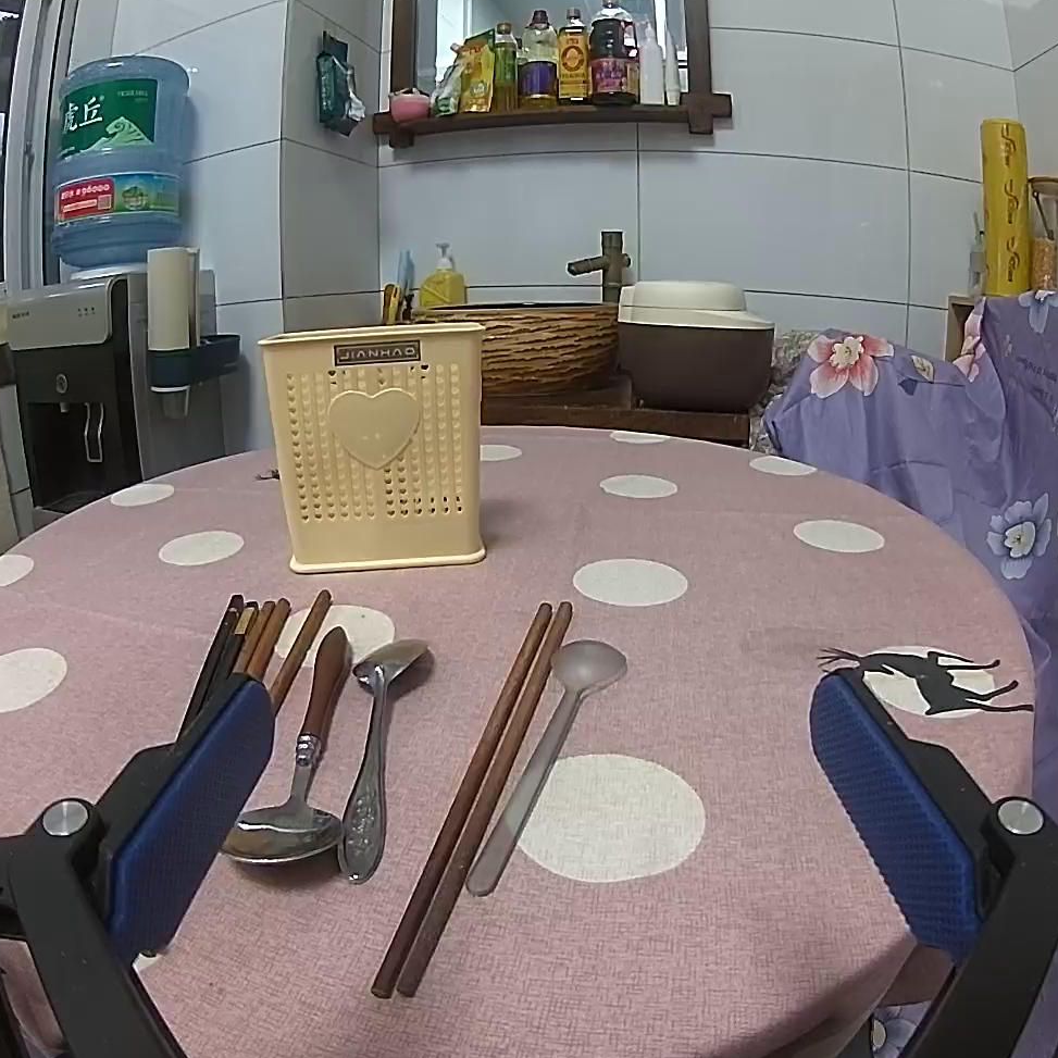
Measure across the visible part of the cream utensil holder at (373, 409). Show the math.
Actual size ≈ 13.2 cm
Opposite edges: (276, 453), (479, 441)
Size in pixels = √((479 - 276)² + (453 - 441)²) = 203 px
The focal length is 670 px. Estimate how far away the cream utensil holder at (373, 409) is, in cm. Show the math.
Depth = focal length · actual size / size in pixels = 670 · 13.2 / 203 = 43.6 cm
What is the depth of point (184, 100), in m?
0.979
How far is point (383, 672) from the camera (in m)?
0.293
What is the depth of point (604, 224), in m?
1.346
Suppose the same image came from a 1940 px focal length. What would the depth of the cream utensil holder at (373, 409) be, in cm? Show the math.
Depth = focal length · actual size / size in pixels = 1940 · 13.2 / 203 = 126.1 cm
